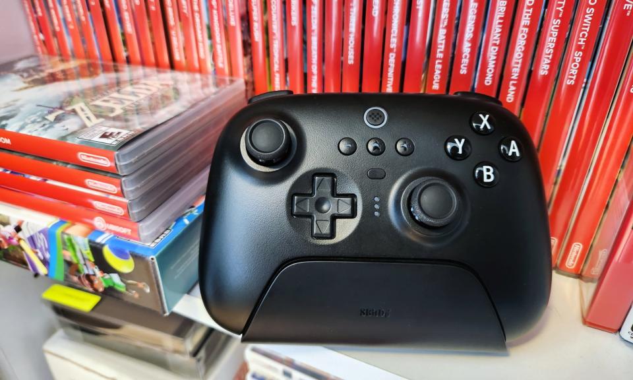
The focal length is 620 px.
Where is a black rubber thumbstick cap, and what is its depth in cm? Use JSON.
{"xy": [434, 202], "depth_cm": 25.6}
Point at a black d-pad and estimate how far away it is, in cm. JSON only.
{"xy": [324, 206], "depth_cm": 26.4}
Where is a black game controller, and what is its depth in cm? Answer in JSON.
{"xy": [376, 223], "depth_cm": 26.4}
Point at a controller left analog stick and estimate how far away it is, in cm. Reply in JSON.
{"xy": [268, 142], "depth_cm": 25.8}
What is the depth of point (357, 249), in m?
0.264
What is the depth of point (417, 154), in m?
0.262
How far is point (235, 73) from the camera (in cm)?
36.9
